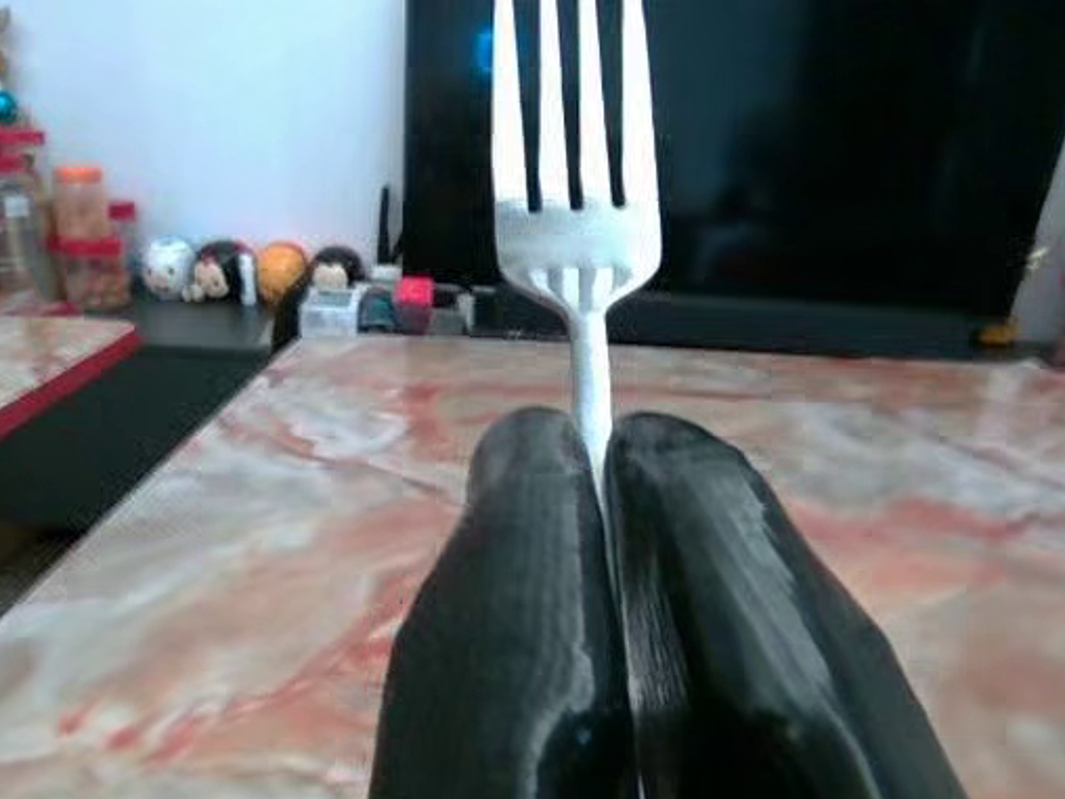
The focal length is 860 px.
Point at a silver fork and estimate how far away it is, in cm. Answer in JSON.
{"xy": [575, 261], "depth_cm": 11.8}
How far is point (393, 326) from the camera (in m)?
1.339
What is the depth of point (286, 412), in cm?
60.7
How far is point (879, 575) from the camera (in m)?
0.412
